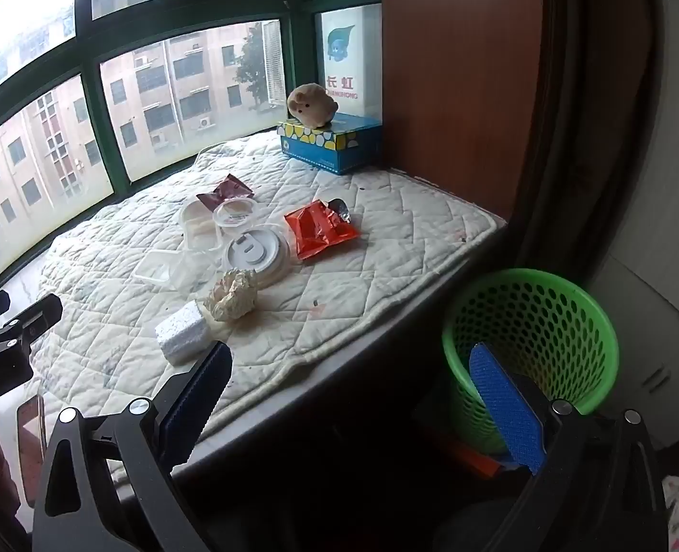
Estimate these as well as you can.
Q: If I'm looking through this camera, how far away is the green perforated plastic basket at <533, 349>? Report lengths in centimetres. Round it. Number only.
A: 46
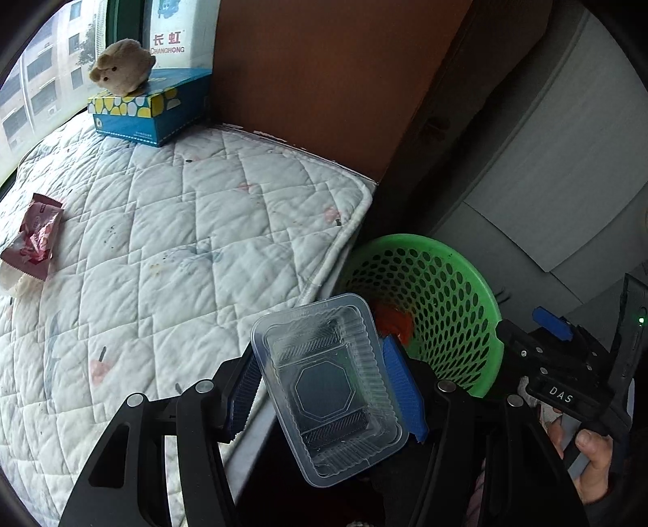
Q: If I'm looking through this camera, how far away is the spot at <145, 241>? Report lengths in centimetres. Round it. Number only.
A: 21
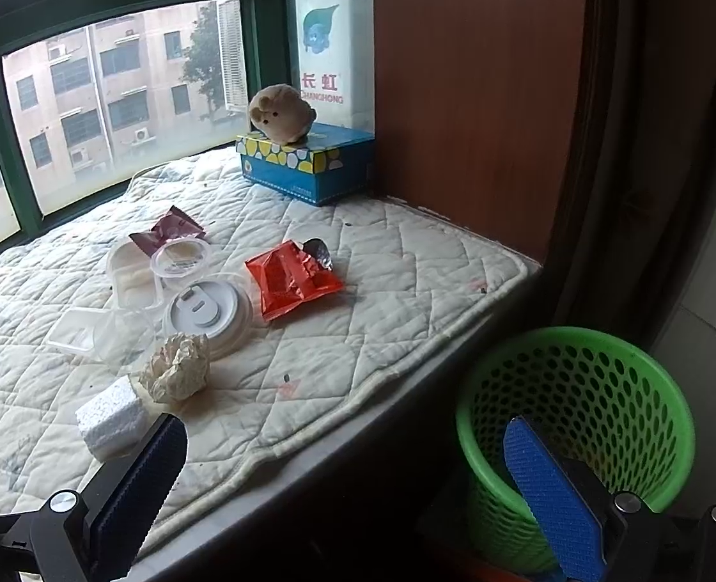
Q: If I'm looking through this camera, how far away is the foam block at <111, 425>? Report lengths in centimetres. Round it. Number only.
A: 26
